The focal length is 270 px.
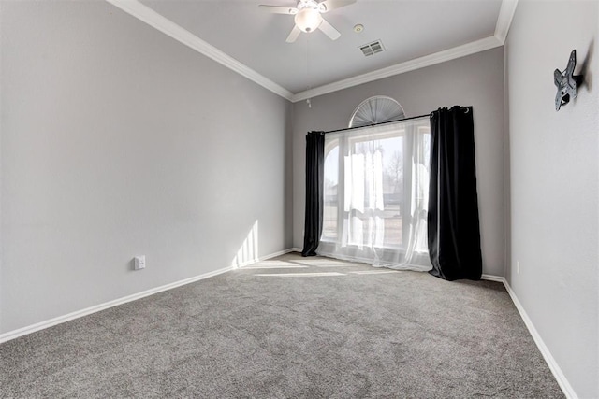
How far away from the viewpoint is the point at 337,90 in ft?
14.3

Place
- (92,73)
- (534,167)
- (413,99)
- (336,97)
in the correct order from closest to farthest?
(534,167) → (92,73) → (413,99) → (336,97)

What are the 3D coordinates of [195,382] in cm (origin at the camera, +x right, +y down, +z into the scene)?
(-56, 99, 144)

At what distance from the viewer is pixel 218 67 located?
352 cm

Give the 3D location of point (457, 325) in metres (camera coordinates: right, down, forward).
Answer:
(1.22, 0.98, 2.06)

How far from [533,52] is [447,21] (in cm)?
119

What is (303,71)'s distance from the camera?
3.96m

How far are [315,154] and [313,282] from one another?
2208 mm

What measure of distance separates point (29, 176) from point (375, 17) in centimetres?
339

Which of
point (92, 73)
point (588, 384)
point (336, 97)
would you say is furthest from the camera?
point (336, 97)

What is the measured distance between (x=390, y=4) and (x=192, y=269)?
139 inches

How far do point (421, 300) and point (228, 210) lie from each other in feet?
8.39

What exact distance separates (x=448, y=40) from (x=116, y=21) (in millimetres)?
3578

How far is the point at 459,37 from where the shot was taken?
3.12m

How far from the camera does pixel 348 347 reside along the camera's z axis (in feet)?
5.82

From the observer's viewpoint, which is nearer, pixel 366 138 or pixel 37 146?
pixel 37 146

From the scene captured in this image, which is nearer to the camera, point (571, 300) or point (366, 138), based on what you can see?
point (571, 300)

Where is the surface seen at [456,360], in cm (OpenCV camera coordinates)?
(95, 98, 162)

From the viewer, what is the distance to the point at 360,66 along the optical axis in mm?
3791

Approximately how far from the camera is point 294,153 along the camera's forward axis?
15.9 ft

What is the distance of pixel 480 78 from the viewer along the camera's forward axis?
3.22 metres

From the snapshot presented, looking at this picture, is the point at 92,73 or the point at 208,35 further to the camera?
the point at 208,35

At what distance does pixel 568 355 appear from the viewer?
4.44 feet
